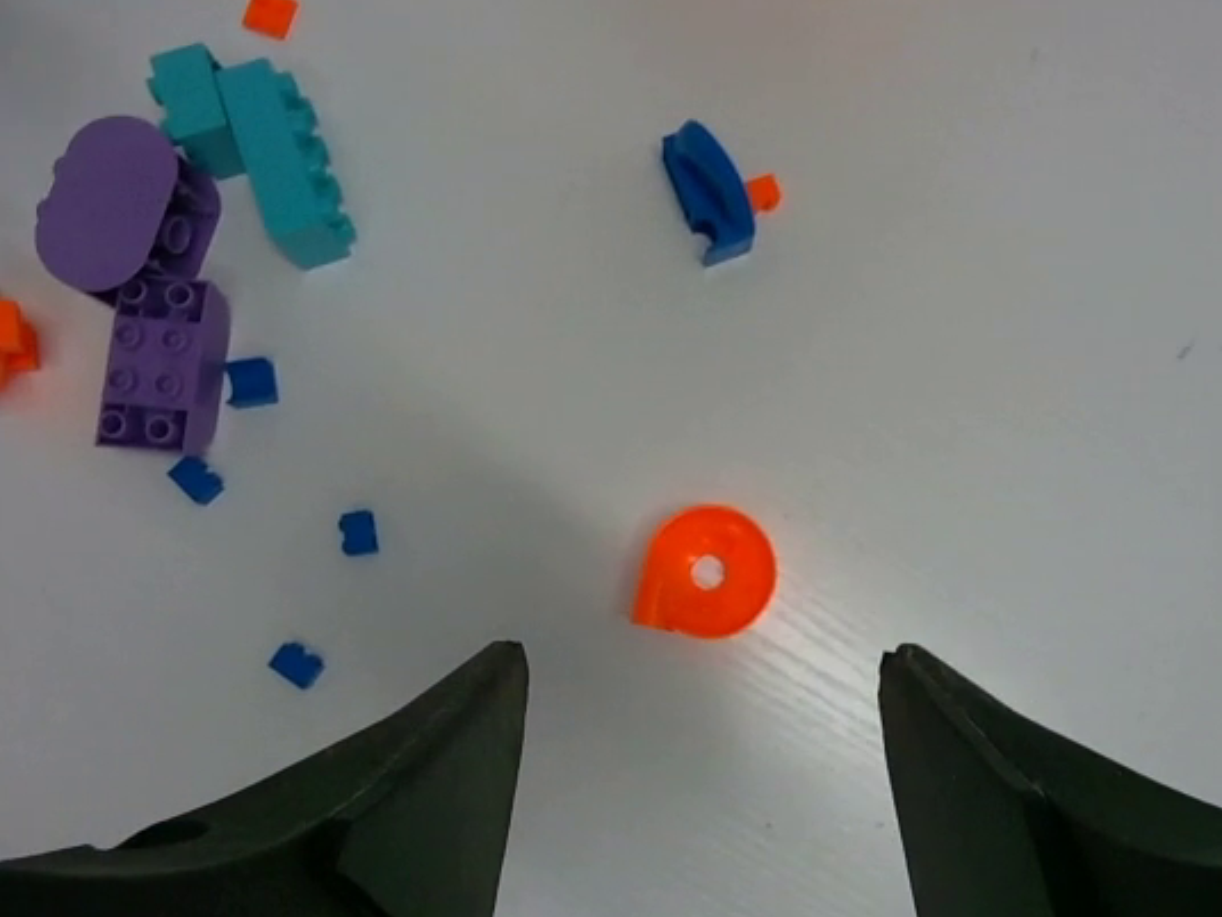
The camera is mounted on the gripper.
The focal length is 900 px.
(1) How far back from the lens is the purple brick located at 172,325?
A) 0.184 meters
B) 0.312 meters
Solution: B)
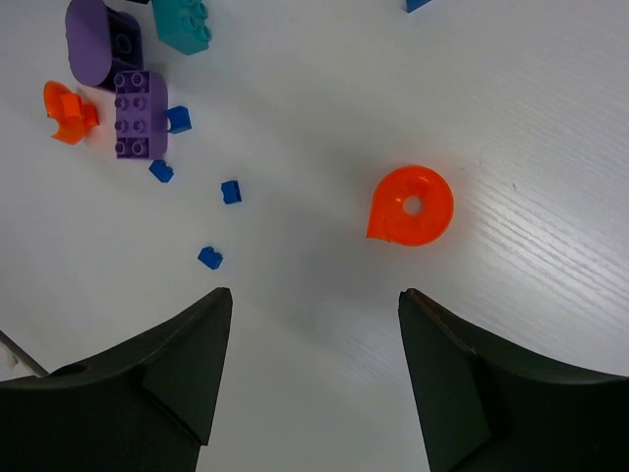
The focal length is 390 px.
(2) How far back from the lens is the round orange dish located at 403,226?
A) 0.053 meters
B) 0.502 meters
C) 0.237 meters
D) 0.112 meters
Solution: C)
